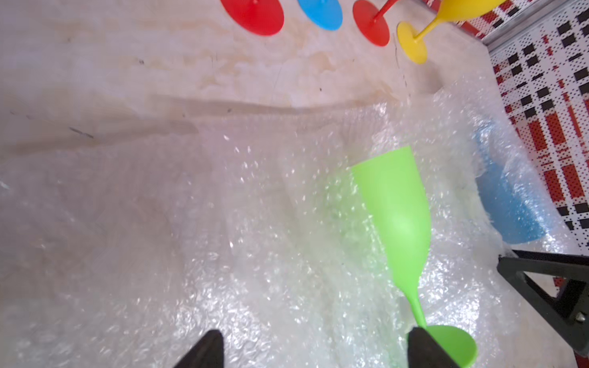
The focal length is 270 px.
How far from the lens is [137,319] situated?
186 mm

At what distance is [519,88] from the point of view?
2.038 feet

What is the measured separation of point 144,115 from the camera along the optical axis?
0.226m

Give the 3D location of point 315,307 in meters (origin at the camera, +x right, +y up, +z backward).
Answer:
(0.020, -0.106, -0.242)

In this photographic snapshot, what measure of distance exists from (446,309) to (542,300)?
86 millimetres

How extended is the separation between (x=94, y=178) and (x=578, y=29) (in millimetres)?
870

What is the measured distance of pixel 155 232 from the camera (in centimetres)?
20.6

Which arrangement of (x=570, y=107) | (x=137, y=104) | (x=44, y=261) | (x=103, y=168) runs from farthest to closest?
(x=570, y=107) → (x=137, y=104) → (x=103, y=168) → (x=44, y=261)

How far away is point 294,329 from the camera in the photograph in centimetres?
22.9

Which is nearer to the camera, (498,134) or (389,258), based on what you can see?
(389,258)

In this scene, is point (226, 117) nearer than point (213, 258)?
No

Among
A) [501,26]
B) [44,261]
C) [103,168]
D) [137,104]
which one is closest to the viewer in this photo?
[44,261]

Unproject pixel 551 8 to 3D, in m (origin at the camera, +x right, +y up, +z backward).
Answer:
(0.576, 0.368, -0.567)

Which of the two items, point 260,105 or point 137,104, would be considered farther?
point 260,105

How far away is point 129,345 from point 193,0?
28.4 cm

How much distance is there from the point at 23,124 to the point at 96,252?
91mm

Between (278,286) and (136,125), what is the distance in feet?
0.550

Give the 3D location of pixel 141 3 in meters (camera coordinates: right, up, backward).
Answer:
(-0.133, 0.149, -0.251)

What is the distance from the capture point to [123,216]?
7.86 inches

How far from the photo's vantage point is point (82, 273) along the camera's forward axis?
0.594 ft

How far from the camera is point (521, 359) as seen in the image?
1.231 feet

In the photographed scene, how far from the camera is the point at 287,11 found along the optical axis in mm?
335

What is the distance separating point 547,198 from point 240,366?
440 mm
